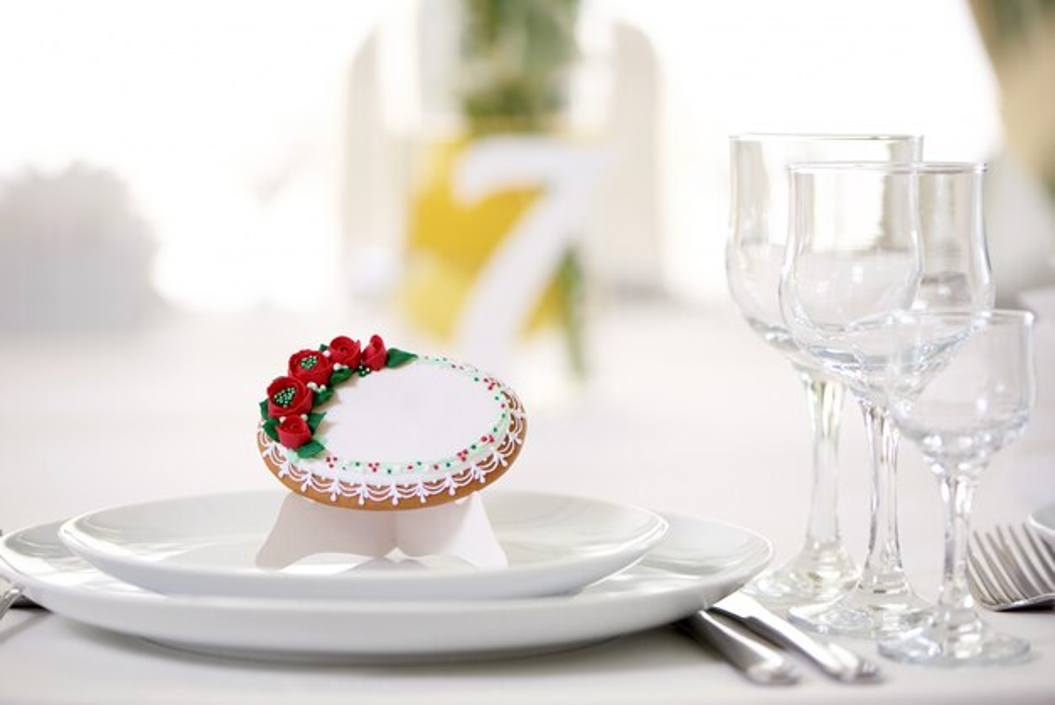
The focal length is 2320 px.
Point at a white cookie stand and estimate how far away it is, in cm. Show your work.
Pixel: (381, 533)
Edges: (270, 533), (492, 533)
Size in the image = 492 - 270 = 222 px
Real size ~ 7.7 cm
Depth = focal length * real size / size in the image = 2320 * 7.7 / 222 = 80.5 cm
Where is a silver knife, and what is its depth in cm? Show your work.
Pixel: (799, 641)
Edges: (720, 601), (878, 680)
Size in the image = sqrt((878 - 720)**2 + (680 - 601)**2) = 177 px
Real size ~ 5.6 cm
Depth = focal length * real size / size in the image = 2320 * 5.6 / 177 = 73.4 cm
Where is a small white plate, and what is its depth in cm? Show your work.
Pixel: (246, 522)
Edges: (69, 547), (661, 537)
Size in the image = sqrt((661 - 69)**2 + (547 - 537)**2) = 592 px
Real size ~ 20.8 cm
Depth = focal length * real size / size in the image = 2320 * 20.8 / 592 = 81.5 cm
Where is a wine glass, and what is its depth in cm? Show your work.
Pixel: (851, 324)
Edges: (862, 635), (888, 162)
Size in the image = sqrt((888 - 862)**2 + (635 - 162)**2) = 474 px
Real size ~ 16.4 cm
Depth = focal length * real size / size in the image = 2320 * 16.4 / 474 = 80.3 cm
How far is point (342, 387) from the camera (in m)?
0.805
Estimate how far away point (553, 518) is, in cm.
86.3
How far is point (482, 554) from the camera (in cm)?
80.1
